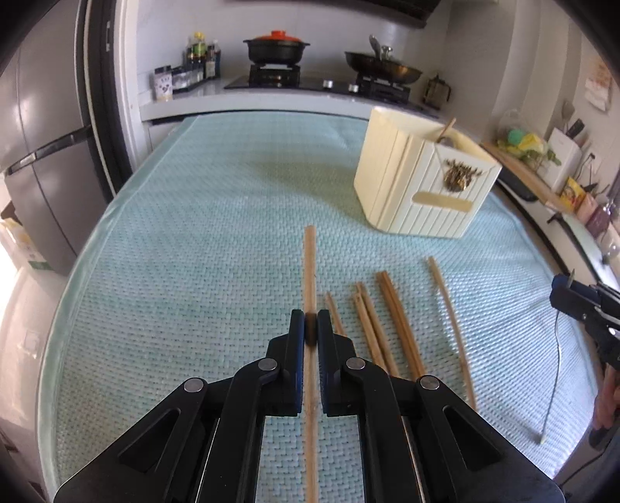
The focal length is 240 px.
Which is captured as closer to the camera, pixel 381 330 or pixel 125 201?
pixel 381 330

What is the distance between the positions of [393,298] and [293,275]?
9.9cm

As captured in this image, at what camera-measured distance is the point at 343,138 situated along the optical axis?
491 mm

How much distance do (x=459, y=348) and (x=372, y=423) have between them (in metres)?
0.194

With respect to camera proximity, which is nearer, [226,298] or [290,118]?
[226,298]

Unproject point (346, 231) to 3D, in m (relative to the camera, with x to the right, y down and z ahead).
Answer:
(0.045, -0.029, 0.280)

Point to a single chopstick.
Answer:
(310, 263)

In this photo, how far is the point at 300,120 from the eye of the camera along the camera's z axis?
0.543m

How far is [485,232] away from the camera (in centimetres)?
33.1

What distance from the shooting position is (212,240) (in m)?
0.247

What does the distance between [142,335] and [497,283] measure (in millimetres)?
416

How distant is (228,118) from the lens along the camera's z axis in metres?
0.521

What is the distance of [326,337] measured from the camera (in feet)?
0.316

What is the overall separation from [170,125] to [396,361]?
78.0cm

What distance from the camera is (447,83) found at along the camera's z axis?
0.834 meters

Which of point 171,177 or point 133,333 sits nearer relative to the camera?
point 133,333

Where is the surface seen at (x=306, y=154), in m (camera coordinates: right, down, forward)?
(-0.004, -0.183, 0.407)

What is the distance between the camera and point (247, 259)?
23.5cm
